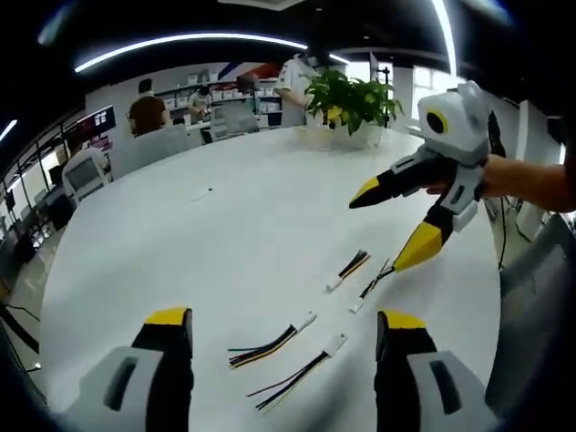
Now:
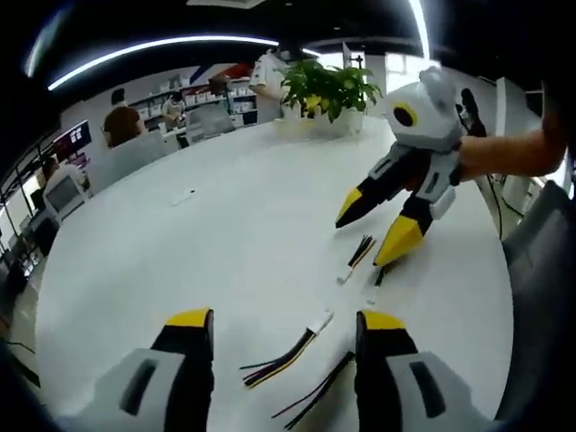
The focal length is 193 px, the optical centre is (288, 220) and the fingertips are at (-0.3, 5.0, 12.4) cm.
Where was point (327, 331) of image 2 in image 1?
[309, 330]
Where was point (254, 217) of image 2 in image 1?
[264, 221]
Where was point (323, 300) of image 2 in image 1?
[310, 304]
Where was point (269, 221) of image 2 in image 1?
[277, 226]
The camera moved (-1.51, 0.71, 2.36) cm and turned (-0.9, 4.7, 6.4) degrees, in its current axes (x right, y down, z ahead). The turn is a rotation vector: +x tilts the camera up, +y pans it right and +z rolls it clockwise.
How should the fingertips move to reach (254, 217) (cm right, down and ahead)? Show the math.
In image 1: (264, 221)
Lens distortion: small
With the camera's turn undone = (264, 221) rotated by (0.9, -4.7, -6.4) degrees = (248, 222)
Parallax in x = 248 - 254 = -6 px, too small to triangulate
Depth ≈ 27.5 cm
Right of the camera = (x - centre x) × depth / focal length = (254 - 288) × 27.5 / 193 = -4.8 cm
Down from the camera = (y - centre y) × depth / focal length = (217 - 220) × 27.5 / 193 = -0.4 cm
From the fingertips = (right, down, depth) - fingertips = (-4.8, -0.4, 27.5) - (-0.3, 5.0, 12.4) = (-4.5, -5.4, 15.1) cm
Between the fingers? no
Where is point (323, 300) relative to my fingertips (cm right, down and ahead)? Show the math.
In image 1: (310, 304)
Lens distortion: small
With the camera's turn undone = (310, 304) rotated by (0.9, -4.7, -6.4) degrees = (303, 298)
Parallax in x = 303 - 323 = -20 px
Pixels from centre = 303 - 288 = 15 px
Depth = (focal length × move right - pixels from centre × move ahead) / parallax = (193 × (-1.51) - 15 × 2.36) / (-20) = (-291.43 - 35.4) / (-20) = -326.83 / (-20) = 16.3 cm
Right of the camera ≈ 3.2 cm
Down from the camera ≈ 7.3 cm
From the fingertips = (right, down, depth) - fingertips = (3.2, 7.3, 16.3) - (-0.3, 5.0, 12.4) = (3.5, 2.3, 3.9) cm
Between the fingers? no
